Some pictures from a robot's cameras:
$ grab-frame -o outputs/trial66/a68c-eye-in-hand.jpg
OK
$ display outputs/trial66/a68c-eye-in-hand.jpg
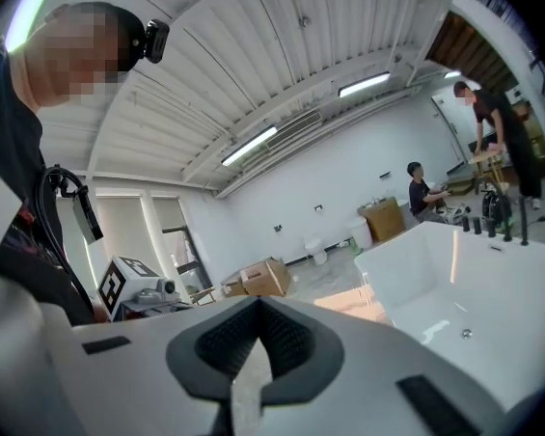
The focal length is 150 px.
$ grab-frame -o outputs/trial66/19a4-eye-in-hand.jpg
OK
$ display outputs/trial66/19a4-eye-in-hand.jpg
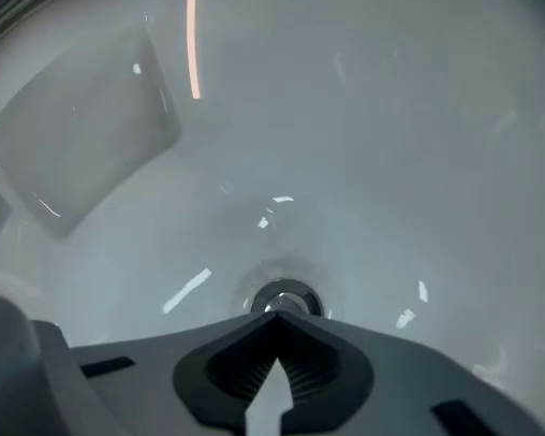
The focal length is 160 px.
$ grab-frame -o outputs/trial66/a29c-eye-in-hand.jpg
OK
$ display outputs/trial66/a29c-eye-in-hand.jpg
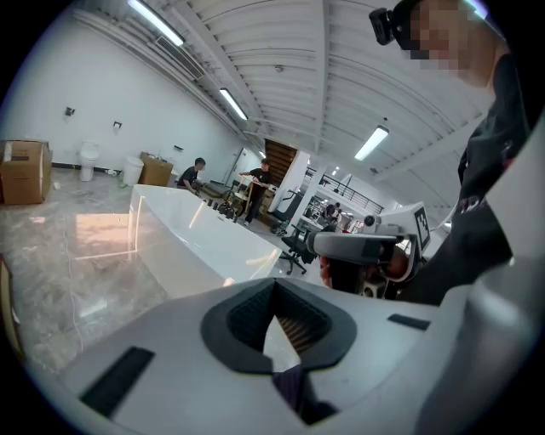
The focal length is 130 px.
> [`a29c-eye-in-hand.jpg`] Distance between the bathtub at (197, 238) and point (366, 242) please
4.9 ft
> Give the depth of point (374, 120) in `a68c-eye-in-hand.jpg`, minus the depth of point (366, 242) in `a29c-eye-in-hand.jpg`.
8.3 ft
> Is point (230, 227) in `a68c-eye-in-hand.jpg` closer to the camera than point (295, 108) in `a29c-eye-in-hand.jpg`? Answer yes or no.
no
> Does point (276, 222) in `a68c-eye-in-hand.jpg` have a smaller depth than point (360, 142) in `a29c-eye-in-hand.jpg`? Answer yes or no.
no
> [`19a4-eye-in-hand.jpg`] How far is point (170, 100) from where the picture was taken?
1.2 ft
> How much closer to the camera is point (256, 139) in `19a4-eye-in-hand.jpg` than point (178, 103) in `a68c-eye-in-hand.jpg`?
2.7 ft
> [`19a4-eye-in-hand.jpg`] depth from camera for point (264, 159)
1.2 ft
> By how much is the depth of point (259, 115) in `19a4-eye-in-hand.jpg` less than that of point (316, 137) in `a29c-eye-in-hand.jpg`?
6.7 ft
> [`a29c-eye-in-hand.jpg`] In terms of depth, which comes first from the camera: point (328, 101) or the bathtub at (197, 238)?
the bathtub at (197, 238)
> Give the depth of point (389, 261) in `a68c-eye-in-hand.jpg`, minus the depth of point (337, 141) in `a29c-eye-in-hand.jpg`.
-5.1 ft
